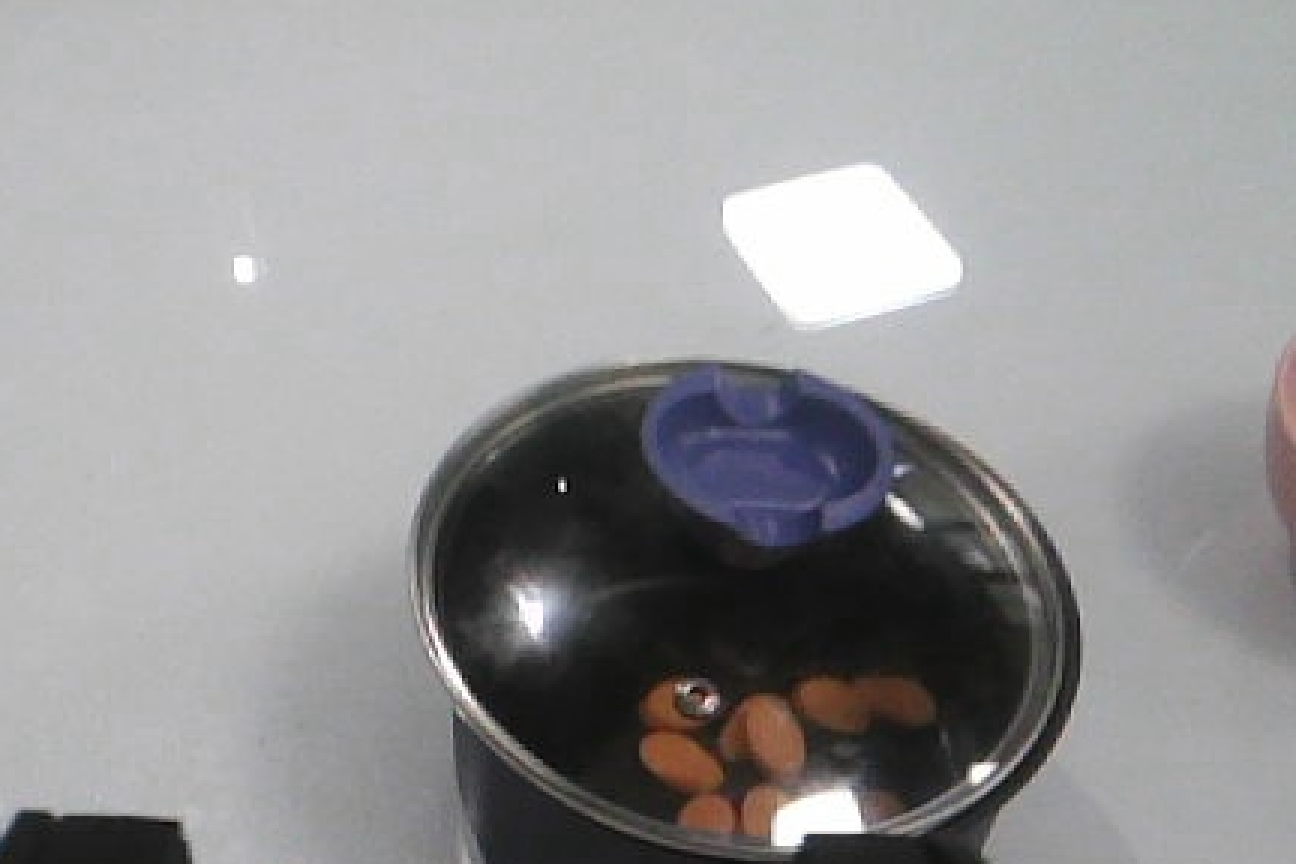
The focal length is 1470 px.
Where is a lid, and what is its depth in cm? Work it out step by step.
Pixel: (865, 685)
Opposite edges: (418, 609), (1072, 609)
Size in the image = 1072 − 418 = 654 px
True size ≈ 17.5 cm
Distance from the camera = focal length × true size / size in the image = 1470 × 17.5 / 654 = 39.3 cm
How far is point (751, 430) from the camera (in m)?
0.40
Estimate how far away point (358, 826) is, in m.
0.45
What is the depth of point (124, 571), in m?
0.52
